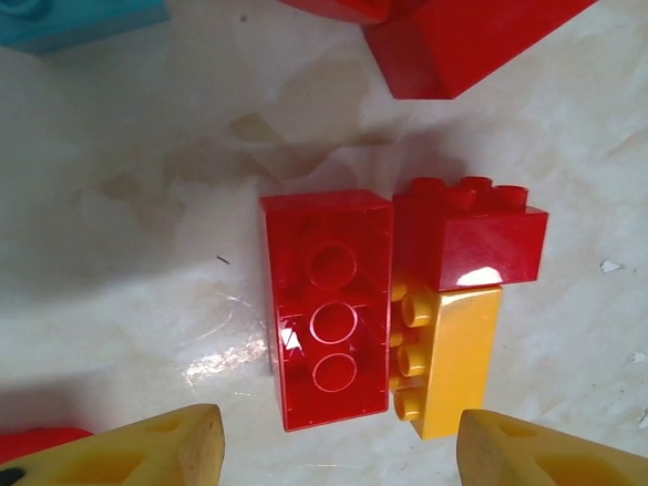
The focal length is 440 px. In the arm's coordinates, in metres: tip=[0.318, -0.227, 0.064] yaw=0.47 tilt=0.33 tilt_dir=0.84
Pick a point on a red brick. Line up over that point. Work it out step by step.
Red brick: at (329, 338)
Going straight down, the gripper lands at: (309, 361)
Error right in the image ≈ 0.006 m
Error up in the image ≈ 0.007 m
Image right, in the arm's axes = (cos(yaw), sin(yaw)) = (cos(0.47), sin(0.47)) = (0.892, 0.453)
Image up, in the arm's axes = (-sin(yaw), cos(yaw)) = (-0.453, 0.892)
Move = error right × image right + error up × image up = 0.006 × (0.892, 0.453) + 0.007 × (-0.453, 0.892) = (0.002, 0.009) m
New position = tip + move = (0.318, -0.227) + (0.002, 0.009) = (0.320, -0.218) m
Distance to move = √(0.002² + 0.009²) = 0.009 m
Lined up to begin with (within 0.02 m)? 0.009 < 0.02, so yes
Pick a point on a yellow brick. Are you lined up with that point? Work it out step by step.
Yellow brick: at (451, 360)
Going straight down, the gripper lands at: (309, 361)
Error right in the image ≈ 0.037 m
Error up in the image ≈ 0.000 m
Image right, in the arm's axes = (cos(yaw), sin(yaw)) = (cos(0.47), sin(0.47)) = (0.892, 0.453)
Image up, in the arm's axes = (-sin(yaw), cos(yaw)) = (-0.453, 0.892)
Move = error right × image right + error up × image up = 0.037 × (0.892, 0.453) + 0.000 × (-0.453, 0.892) = (0.033, 0.017) m
New position = tip + move = (0.318, -0.227) + (0.033, 0.017) = (0.351, -0.210) m
Distance to move = √(0.033² + 0.017²) = 0.037 m
Lined up (within 0.02 m)? 0.037 ≥ 0.02, so no
